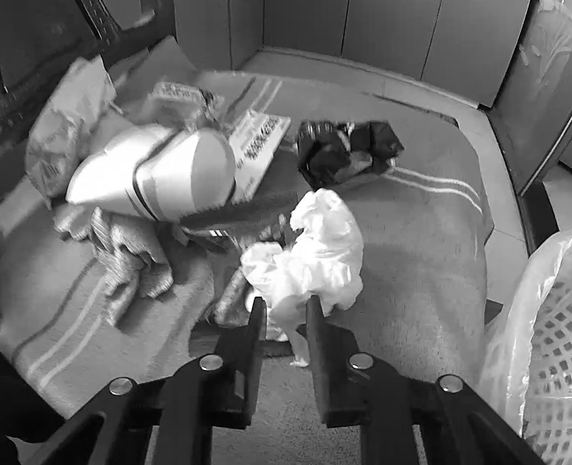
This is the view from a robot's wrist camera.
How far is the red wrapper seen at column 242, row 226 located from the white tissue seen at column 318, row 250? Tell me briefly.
Roughly 4.3 centimetres.
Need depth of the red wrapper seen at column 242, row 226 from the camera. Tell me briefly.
15.4 centimetres or so.
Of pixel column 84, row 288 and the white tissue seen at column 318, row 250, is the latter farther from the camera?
no
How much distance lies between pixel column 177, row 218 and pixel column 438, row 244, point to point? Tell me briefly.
Around 17.1 centimetres.
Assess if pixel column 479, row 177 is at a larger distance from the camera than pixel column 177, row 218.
yes
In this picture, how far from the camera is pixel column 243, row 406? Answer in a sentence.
The depth is 6.5 centimetres.
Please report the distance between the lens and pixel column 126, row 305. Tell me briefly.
15.6 centimetres, roughly.
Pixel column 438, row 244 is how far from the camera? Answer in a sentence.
That's 19.1 centimetres.
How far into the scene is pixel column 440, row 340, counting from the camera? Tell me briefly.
Roughly 14.8 centimetres.
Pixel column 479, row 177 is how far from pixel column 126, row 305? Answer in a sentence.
I get 31.7 centimetres.
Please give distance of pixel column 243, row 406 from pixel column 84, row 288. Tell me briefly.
Looks like 16.3 centimetres.
